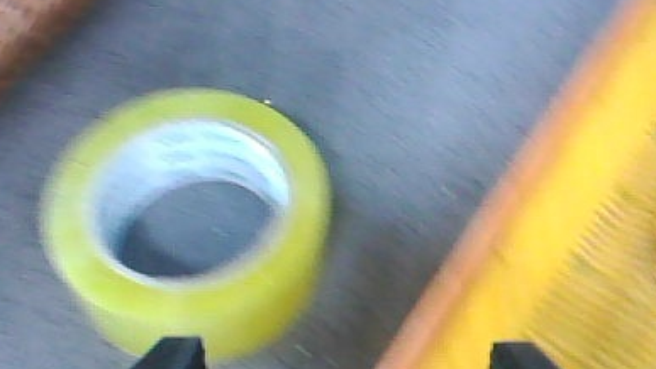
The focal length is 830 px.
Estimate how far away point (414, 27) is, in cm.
45.4
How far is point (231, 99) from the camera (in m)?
0.37
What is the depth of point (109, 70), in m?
0.42
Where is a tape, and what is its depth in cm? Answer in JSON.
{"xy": [177, 139], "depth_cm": 37.2}
